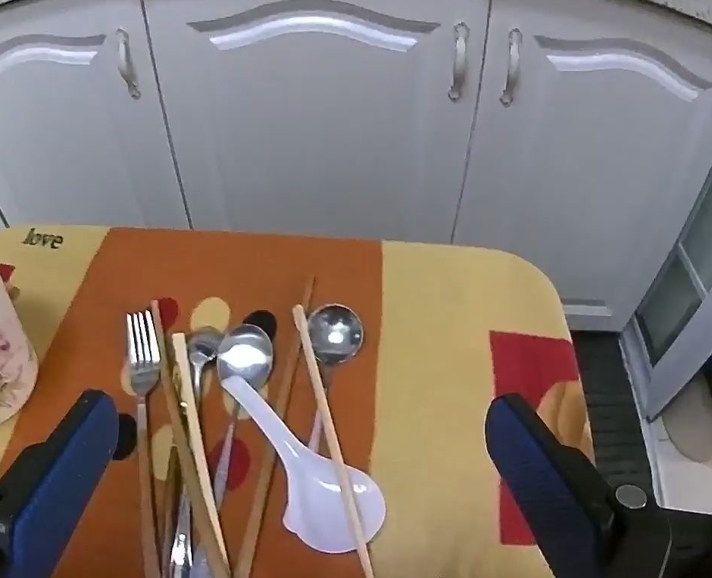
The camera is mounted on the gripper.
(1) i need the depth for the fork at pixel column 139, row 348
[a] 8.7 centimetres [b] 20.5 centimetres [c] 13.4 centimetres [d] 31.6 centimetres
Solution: [d] 31.6 centimetres
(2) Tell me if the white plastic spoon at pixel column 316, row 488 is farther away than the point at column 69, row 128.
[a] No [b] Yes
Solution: [a] No
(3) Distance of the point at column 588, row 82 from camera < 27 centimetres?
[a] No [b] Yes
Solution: [a] No
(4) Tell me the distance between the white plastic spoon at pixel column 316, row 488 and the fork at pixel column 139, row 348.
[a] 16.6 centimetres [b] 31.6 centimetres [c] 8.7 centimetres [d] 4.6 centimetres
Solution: [a] 16.6 centimetres
